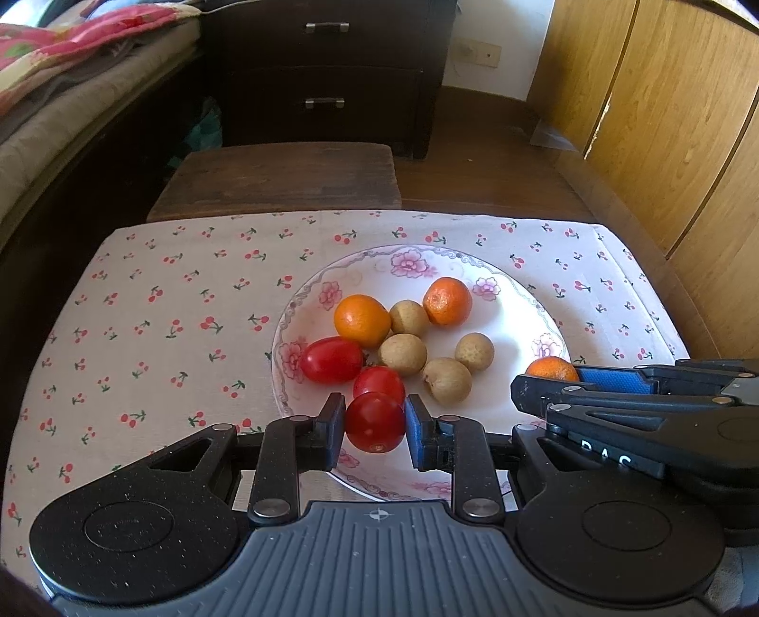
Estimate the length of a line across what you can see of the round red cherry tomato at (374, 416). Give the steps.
True size ≈ 2.5 cm
Endpoints: (374, 392), (374, 453)
Size in pixels = 453 − 392 = 61 px
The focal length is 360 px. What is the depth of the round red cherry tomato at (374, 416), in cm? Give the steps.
Distance from the camera = focal length × true size ÷ size in pixels = 360 × 2.5 ÷ 61 = 14.8 cm
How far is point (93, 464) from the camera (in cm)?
16.0
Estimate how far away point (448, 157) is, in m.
0.93
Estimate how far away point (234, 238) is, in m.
0.30
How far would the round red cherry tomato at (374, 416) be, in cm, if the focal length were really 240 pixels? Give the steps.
Distance from the camera = focal length × true size ÷ size in pixels = 240 × 2.5 ÷ 61 = 9.8 cm
